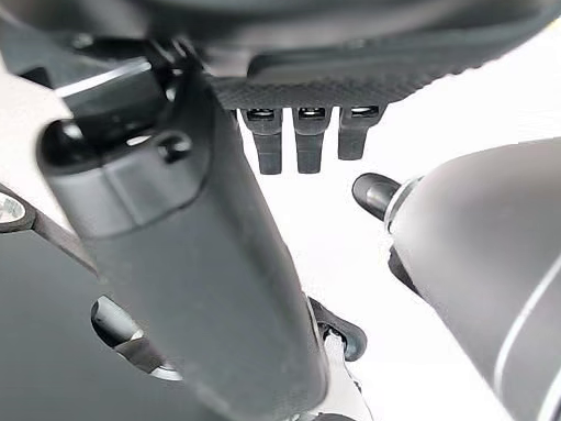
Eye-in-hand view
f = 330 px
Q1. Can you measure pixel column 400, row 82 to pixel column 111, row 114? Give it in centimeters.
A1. 5.9 centimeters

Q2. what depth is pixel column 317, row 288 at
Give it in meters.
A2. 0.588 meters

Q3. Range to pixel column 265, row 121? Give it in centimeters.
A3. 14.0 centimeters

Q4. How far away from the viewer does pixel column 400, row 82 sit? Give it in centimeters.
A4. 7.3 centimeters

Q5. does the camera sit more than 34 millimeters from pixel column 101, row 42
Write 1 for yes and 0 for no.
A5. 1

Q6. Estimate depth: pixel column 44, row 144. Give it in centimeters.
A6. 5.8 centimeters

